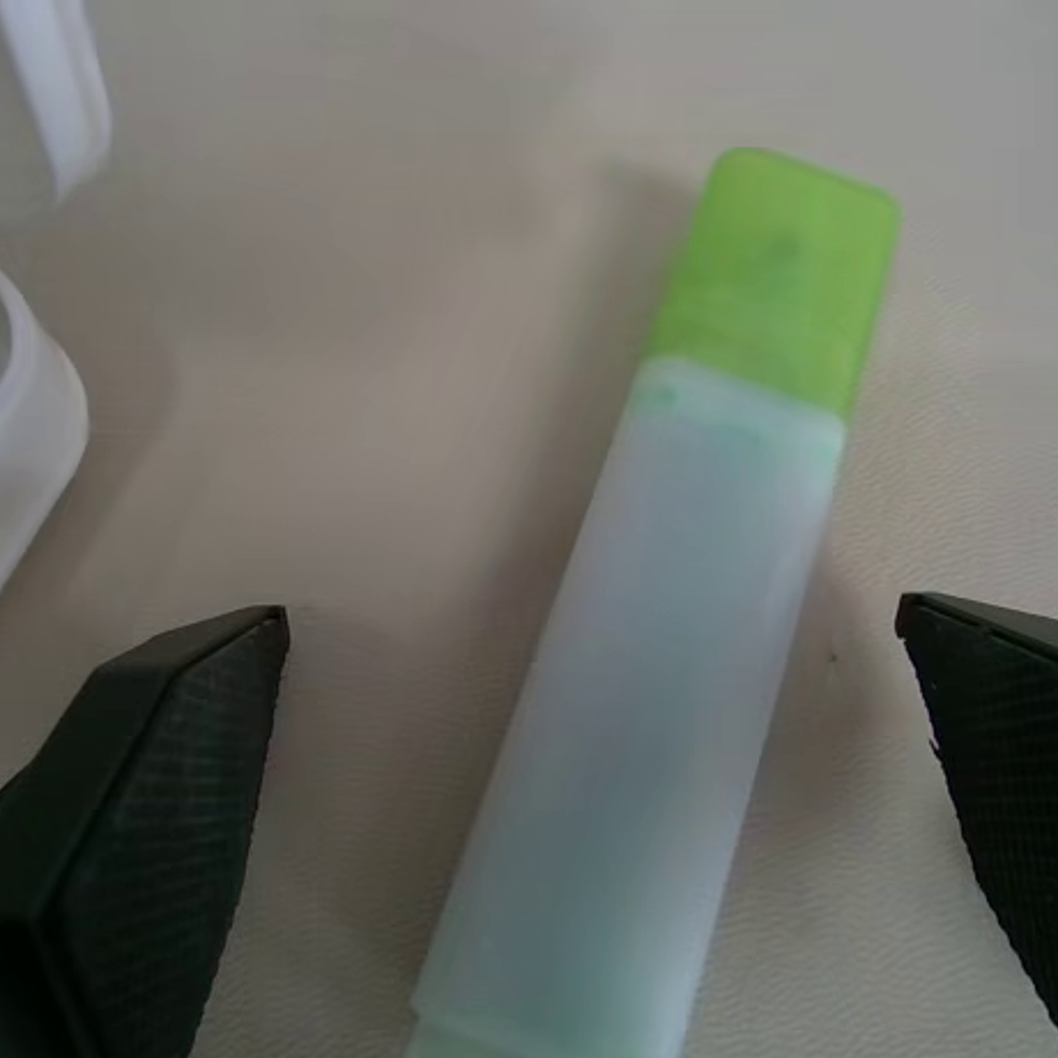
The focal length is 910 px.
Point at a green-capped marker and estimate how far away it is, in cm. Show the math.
Pixel: (668, 668)
Edges: (549, 613), (780, 677)
Span in pixels = sqrt((780 - 549)**2 + (677 - 613)**2) = 240 px
Real span ~ 2.4 cm
Distance from the camera = focal length * real span / span in pixels = 910 * 2.4 / 240 = 9.1 cm
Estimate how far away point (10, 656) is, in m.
0.095
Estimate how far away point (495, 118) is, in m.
0.126
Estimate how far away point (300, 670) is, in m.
0.098
